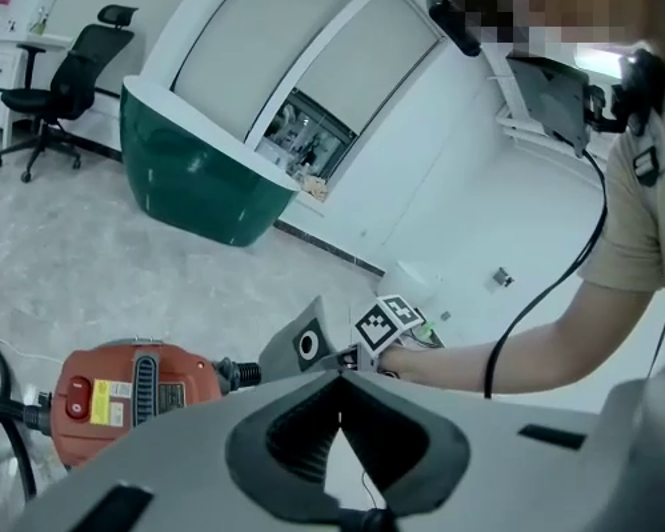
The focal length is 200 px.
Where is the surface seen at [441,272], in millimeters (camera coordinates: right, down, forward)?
(1299, 72, 2220)

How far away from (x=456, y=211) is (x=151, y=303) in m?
2.953

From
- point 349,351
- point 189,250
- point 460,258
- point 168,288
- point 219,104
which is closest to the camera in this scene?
point 349,351

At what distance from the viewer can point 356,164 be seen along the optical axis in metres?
1.770

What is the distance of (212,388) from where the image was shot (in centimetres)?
24.7

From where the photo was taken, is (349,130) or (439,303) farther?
(439,303)

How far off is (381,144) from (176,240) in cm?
181.3

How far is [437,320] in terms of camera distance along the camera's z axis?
2.070 metres

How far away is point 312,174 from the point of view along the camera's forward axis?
1.907 m

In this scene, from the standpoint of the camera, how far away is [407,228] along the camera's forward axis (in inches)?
92.58

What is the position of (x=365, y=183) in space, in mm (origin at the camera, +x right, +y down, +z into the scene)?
(326, -819, 1903)

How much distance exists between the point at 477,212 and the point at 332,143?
72.11 inches

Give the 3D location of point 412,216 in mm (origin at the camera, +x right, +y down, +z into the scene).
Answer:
(944, -591, 2266)

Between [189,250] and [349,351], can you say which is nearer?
[349,351]

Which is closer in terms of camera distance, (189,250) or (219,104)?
(189,250)

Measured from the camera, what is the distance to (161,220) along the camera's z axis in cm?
98.2

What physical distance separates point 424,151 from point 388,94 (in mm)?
670

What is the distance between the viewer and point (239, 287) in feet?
3.399

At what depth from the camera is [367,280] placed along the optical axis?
7.577 ft

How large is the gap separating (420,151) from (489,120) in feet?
3.613

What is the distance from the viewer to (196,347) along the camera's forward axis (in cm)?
65.3

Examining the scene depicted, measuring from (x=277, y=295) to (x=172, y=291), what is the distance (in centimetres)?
58.1

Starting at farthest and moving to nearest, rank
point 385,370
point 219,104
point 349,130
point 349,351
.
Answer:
1. point 349,130
2. point 219,104
3. point 349,351
4. point 385,370
